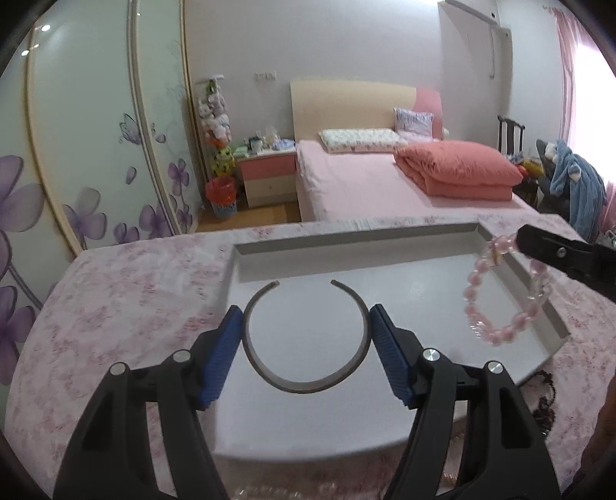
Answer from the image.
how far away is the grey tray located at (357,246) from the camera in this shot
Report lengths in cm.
26.4 cm.
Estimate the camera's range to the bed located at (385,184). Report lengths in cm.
118.6 cm.
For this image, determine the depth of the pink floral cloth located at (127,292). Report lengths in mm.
243 mm.
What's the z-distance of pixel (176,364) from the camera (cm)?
6.5 cm.
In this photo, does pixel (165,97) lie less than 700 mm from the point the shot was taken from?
No.
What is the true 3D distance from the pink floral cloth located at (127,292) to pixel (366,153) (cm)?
172.9 cm.
